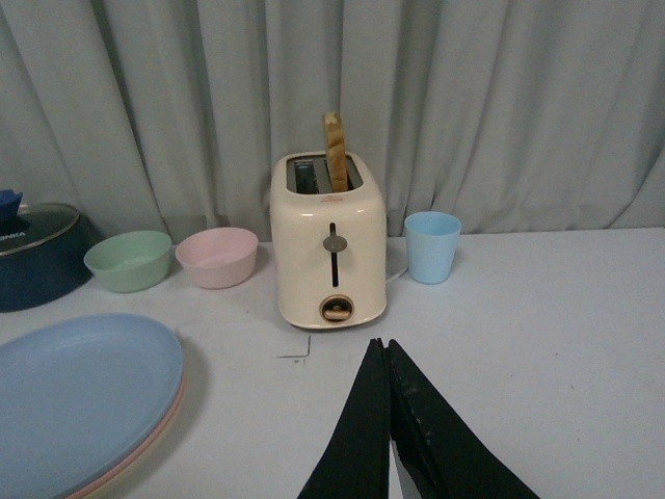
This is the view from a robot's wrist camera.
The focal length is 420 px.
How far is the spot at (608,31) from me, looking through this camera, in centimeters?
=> 52.2 centimeters or so.
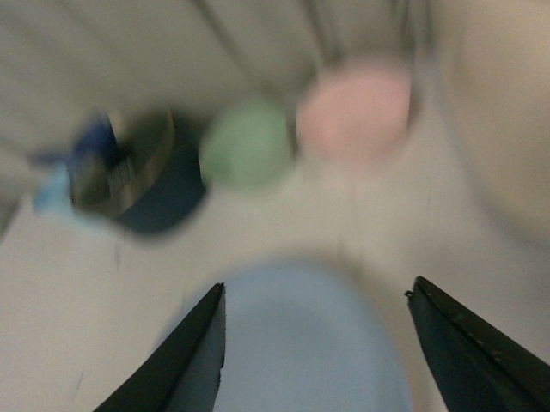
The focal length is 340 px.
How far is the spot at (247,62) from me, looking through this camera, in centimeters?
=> 39.4 centimeters or so.
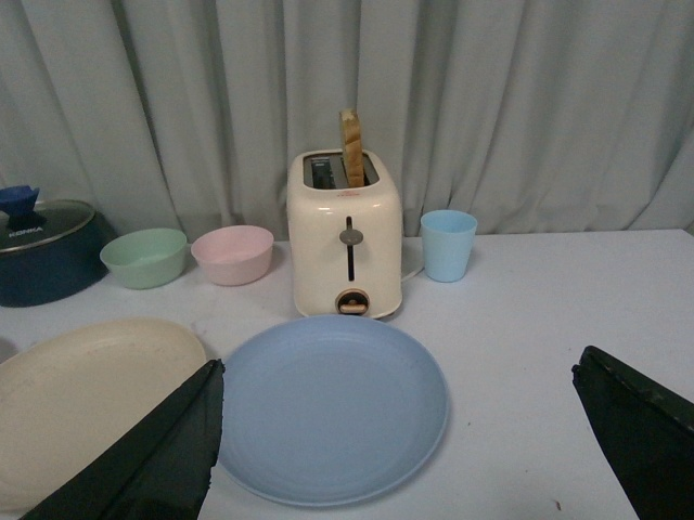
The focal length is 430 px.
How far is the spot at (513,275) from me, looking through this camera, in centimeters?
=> 62.4 centimeters or so.
